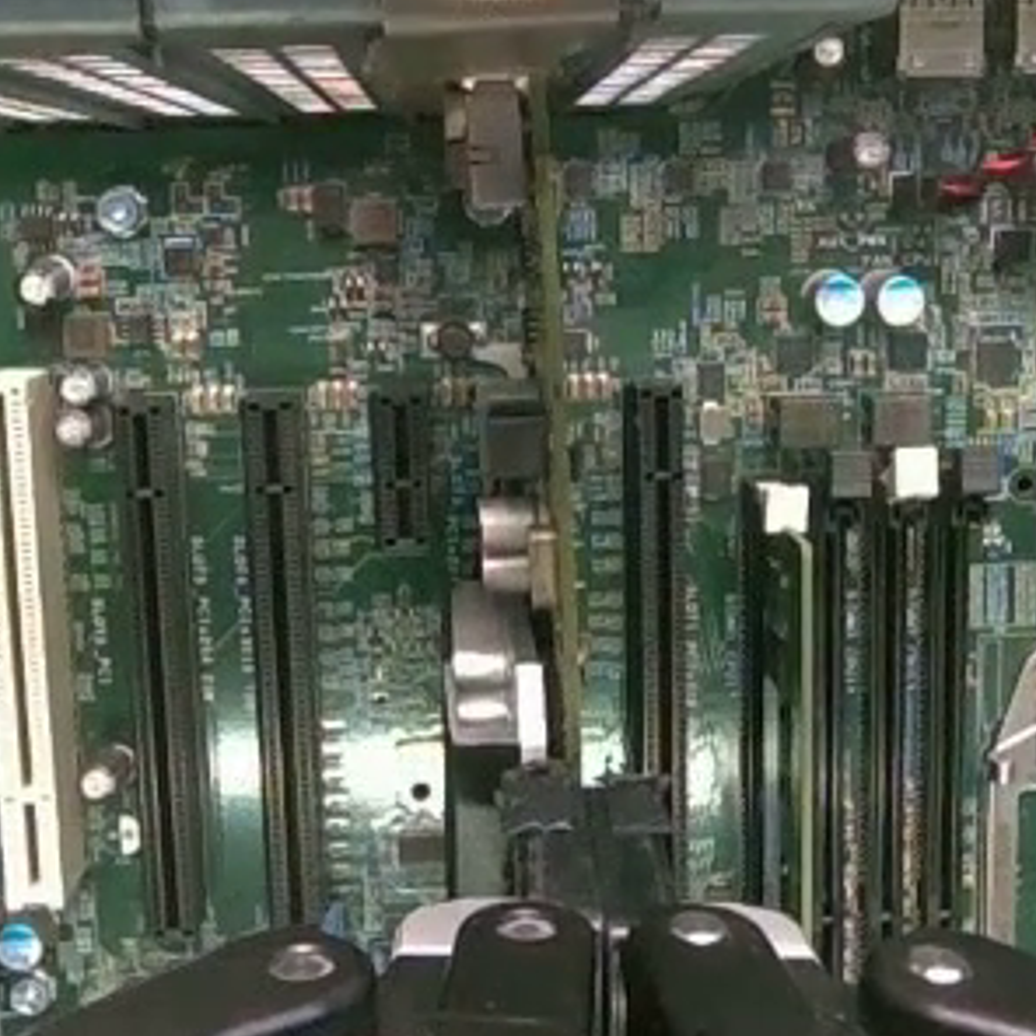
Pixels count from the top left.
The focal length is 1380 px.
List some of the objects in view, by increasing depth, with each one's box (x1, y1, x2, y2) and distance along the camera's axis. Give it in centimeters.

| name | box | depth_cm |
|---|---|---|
| black PCIe slot | [623, 385, 686, 777] | 22.0 |
| black PCIe slot | [242, 392, 326, 924] | 22.3 |
| black PCIe slot | [368, 388, 434, 550] | 22.3 |
| black memory slot | [920, 504, 970, 928] | 22.6 |
| black memory slot | [812, 500, 868, 973] | 22.6 |
| black memory slot | [861, 500, 906, 934] | 22.7 |
| black PCIe slot | [116, 392, 210, 931] | 22.9 |
| black memory slot | [738, 483, 780, 906] | 23.1 |

